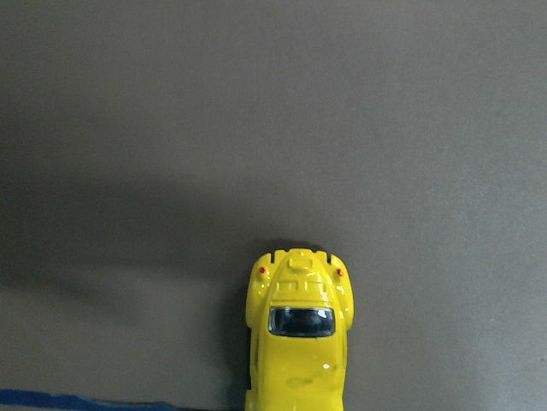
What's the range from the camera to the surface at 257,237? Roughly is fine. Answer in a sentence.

Its depth is about 18 cm.

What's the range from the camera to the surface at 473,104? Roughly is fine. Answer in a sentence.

Its depth is about 17 cm.

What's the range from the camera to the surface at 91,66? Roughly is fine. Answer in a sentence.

Its depth is about 16 cm.

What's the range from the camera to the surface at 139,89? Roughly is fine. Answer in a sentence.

Its depth is about 17 cm.

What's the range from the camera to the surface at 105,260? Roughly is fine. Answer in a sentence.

Its depth is about 19 cm.

